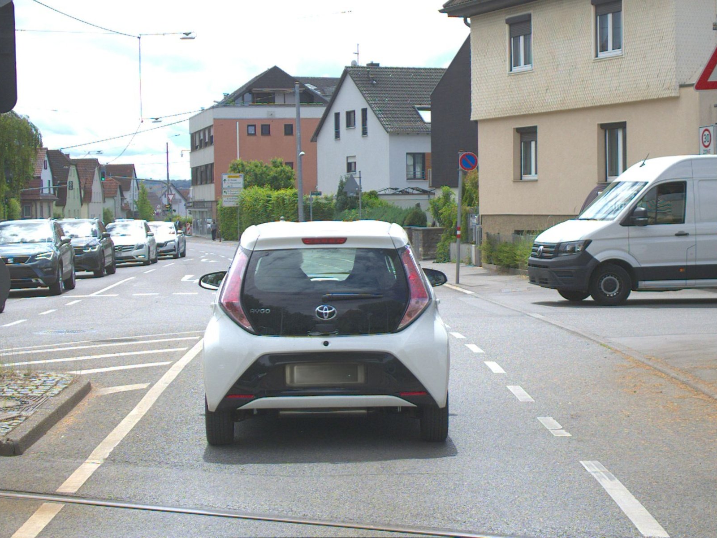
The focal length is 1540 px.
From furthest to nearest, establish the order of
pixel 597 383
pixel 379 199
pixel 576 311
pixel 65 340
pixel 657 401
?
1. pixel 379 199
2. pixel 576 311
3. pixel 65 340
4. pixel 597 383
5. pixel 657 401

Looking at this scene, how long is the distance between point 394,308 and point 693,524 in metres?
2.50

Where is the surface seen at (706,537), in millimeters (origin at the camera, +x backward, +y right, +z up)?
(-7512, 1696, -1298)

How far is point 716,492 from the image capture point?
28.1 feet

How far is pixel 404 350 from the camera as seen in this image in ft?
31.0

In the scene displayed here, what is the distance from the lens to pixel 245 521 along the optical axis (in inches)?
313

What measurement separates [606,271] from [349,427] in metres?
16.4

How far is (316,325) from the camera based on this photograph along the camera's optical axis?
946 centimetres

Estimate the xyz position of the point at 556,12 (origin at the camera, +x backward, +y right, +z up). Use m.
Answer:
(-38.10, 4.91, 6.30)

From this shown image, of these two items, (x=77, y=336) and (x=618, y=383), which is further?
(x=77, y=336)

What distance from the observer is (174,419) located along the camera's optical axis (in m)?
11.5

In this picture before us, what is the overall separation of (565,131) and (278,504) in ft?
101

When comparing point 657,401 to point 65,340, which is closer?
point 657,401

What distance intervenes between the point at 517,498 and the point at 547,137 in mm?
31581

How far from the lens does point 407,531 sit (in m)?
7.68

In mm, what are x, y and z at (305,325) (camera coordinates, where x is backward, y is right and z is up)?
(-9425, -326, -344)

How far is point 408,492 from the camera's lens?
8.59 meters

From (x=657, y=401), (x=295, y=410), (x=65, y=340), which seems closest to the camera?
(x=295, y=410)

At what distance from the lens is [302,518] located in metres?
8.08

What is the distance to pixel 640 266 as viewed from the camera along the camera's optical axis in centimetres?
2545

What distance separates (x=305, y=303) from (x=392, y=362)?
2.12ft

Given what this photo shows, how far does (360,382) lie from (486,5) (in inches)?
1254
